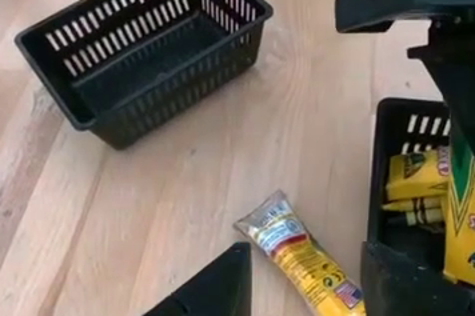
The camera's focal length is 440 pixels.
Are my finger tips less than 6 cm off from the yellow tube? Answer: nope
